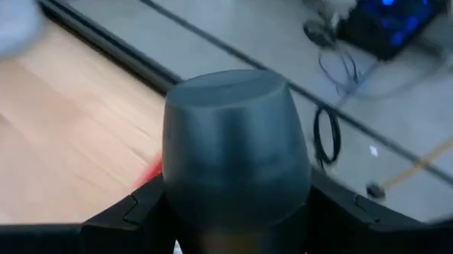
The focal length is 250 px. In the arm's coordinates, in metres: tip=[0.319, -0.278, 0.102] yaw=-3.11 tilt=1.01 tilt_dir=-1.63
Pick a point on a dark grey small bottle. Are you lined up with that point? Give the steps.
Dark grey small bottle: pixel (230, 145)
Where the gripper would land if lowered straight down: (233, 174)
Offset right in the image: about -0.010 m
Offset up in the image: about -0.014 m (measured parallel to the ground, though from here the point appears above the landing spot)
Image right, in the arm's axes = (cos(yaw), sin(yaw)) = (cos(-3.11), sin(-3.11)) = (-1.000, -0.032)
Image up, in the arm's axes = (-sin(yaw), cos(yaw)) = (0.032, -1.000)
Move = offset right * image right + offset up * image up = -0.010 * (-1.000, -0.032) + (-0.014) * (0.032, -1.000) = (0.010, 0.014) m
Goal = tip + move = (0.319, -0.278) + (0.010, 0.014) = (0.329, -0.264) m
Length of the move = sqrt(0.010^2 + 0.014^2) = 0.017 m
Lined up (within 0.02 m)? 0.017 < 0.02, so yes
